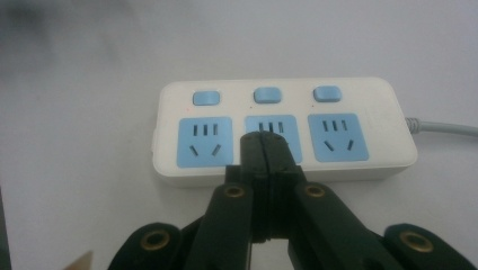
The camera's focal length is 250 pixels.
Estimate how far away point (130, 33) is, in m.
0.231
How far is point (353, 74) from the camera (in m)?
0.217
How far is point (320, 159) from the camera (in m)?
0.150
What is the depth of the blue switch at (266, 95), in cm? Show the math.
Actual size ≈ 1.8 cm
Edges: (254, 95), (281, 95)
Size in the image = 281 - 254 = 27 px
Distance = focal length * actual size / size in the image = 250 * 1.8 / 27 = 16.7 cm
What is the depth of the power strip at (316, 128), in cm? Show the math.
Actual size ≈ 16.6 cm
Edges: (153, 135), (406, 125)
Size in the image = sqrt((406 - 153)^2 + (135 - 125)^2) = 253 px
Distance = focal length * actual size / size in the image = 250 * 16.6 / 253 = 16.4 cm
